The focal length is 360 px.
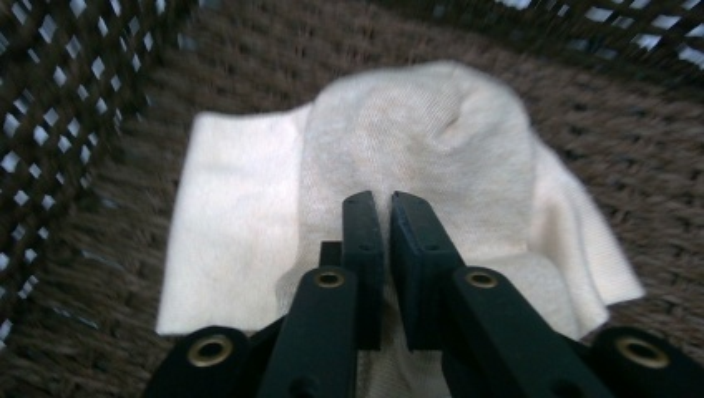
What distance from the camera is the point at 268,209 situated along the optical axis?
122 millimetres

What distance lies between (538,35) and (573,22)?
0.046 ft

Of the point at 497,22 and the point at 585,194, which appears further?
the point at 497,22

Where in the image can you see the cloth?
(430, 125)

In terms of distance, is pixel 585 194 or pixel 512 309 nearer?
pixel 512 309

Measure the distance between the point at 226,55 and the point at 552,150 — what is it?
148 millimetres

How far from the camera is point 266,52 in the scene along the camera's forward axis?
0.164m

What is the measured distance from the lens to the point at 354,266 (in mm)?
76

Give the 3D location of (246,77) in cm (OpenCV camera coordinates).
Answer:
(-4.7, -5.5, 16.1)

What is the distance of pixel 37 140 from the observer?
0.394 ft

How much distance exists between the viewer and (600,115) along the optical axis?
15.1cm

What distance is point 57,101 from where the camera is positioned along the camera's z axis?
122 mm

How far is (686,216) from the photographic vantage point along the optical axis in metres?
0.140

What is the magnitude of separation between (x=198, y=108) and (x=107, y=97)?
0.111 ft

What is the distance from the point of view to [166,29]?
0.160m

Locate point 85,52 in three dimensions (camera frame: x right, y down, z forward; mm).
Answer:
(-93, -52, 126)

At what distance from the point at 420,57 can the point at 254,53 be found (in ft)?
0.247
